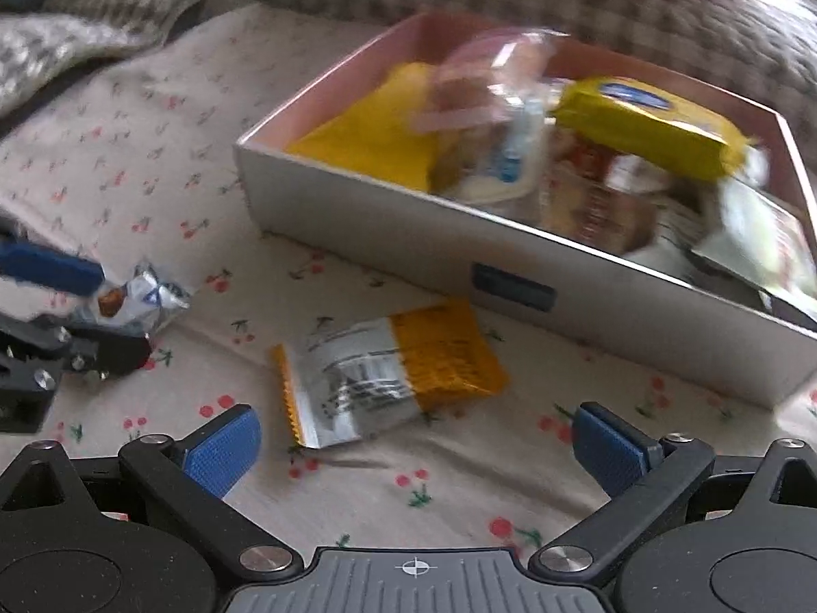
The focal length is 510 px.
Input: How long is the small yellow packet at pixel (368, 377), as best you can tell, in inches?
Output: Roughly 2.9in at its longest.
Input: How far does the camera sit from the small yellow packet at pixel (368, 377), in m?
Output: Looks like 0.166m.
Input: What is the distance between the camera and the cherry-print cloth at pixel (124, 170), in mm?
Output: Close to 270mm.
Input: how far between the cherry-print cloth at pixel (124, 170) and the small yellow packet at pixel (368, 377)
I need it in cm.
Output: Roughly 21.8cm.
